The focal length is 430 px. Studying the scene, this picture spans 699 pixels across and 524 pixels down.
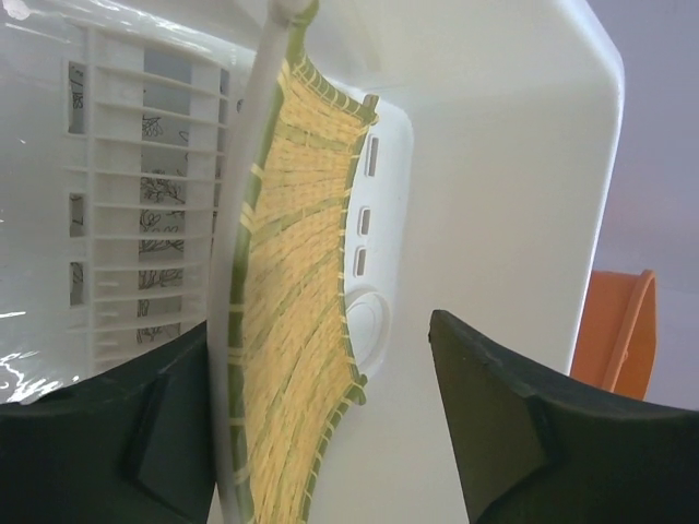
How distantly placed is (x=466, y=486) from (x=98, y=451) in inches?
3.46

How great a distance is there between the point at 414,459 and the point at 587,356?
1.023ft

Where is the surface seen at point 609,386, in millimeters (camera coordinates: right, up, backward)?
(293, -132, -462)

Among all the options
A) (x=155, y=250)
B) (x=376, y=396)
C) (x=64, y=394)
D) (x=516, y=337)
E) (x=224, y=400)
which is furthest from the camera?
(x=376, y=396)

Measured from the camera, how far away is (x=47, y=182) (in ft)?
0.575

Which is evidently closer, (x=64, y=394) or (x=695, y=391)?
(x=64, y=394)

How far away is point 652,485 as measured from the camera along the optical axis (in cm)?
5.0

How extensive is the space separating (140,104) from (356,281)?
19.3 centimetres

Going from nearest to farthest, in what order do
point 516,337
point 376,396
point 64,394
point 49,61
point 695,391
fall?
point 64,394 → point 49,61 → point 516,337 → point 376,396 → point 695,391

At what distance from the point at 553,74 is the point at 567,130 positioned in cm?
4.3

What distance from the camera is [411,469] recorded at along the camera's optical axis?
277 mm

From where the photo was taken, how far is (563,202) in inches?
11.21

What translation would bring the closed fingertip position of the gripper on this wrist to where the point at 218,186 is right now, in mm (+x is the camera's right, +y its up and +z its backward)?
(-66, 62, -88)

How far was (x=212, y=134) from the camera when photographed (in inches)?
8.87

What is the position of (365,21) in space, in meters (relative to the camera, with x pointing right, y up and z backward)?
(0.012, 0.116, -0.201)

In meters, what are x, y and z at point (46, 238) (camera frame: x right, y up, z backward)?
(-0.124, 0.012, -0.179)

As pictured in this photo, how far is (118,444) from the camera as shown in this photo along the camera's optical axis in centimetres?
6.8

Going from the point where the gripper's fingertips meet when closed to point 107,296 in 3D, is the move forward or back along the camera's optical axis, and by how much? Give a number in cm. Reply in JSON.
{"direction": "forward", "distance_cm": 5.2}

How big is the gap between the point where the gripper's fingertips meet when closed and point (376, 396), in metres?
0.222

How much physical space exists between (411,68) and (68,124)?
18.4 cm

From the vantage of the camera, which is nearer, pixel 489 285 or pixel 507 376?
pixel 507 376

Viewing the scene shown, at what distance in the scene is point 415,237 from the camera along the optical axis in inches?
13.94

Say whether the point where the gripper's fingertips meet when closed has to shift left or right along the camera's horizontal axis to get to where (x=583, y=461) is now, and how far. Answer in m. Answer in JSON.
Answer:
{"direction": "right", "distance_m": 0.034}

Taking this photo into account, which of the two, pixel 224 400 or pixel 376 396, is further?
pixel 376 396

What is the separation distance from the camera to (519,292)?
0.308m

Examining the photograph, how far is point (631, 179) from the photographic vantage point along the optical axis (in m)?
0.511

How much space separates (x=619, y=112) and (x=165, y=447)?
298 millimetres
